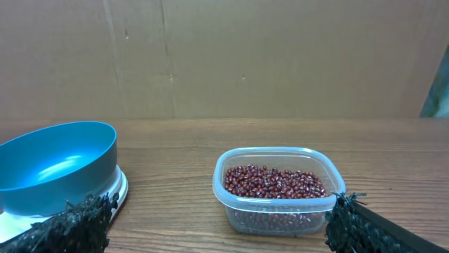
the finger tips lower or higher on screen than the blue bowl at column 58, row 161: lower
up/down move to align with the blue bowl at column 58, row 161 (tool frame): 13.8 centimetres down
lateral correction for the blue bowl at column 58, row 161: 27.3 centimetres left
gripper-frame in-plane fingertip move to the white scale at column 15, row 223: 26.4 centimetres left; 16.2 centimetres down
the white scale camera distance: 28.7 centimetres
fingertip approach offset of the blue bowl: 24.1 centimetres
